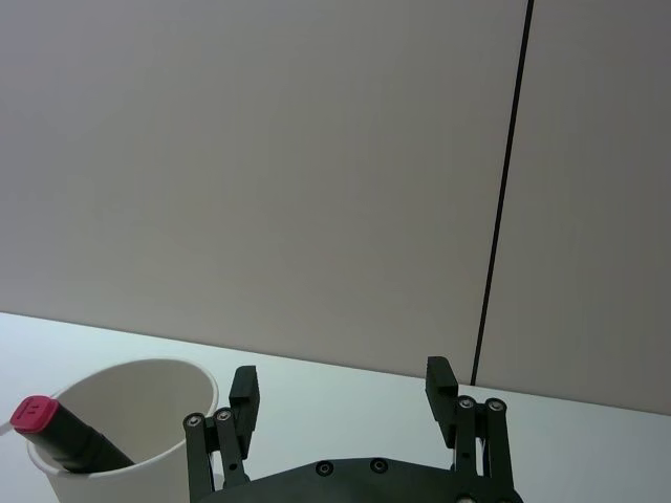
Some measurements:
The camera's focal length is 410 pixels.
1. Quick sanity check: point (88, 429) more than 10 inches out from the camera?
nope
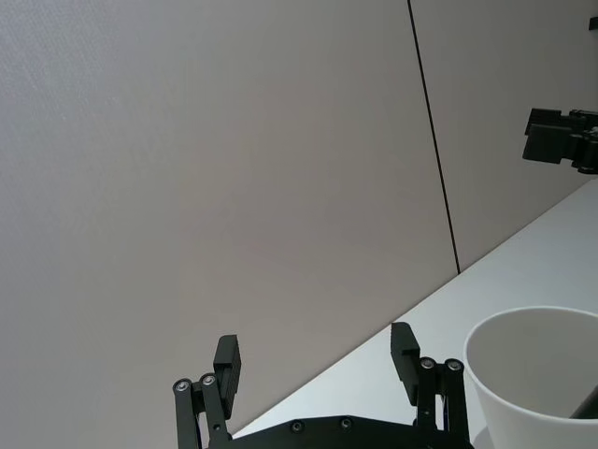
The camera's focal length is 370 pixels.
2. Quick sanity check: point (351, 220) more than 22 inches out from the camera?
nope
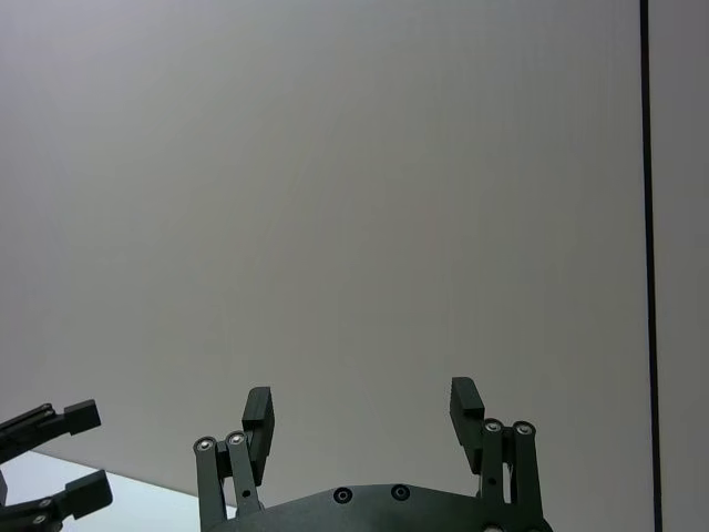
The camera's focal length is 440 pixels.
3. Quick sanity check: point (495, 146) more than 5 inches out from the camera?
yep
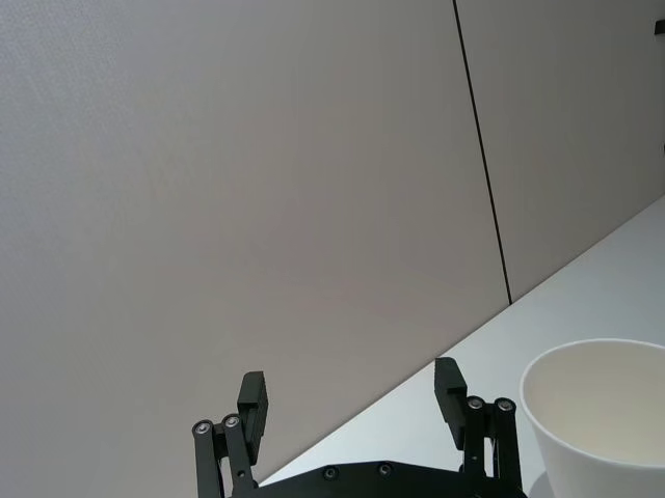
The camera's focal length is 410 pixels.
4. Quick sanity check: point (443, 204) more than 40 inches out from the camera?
nope
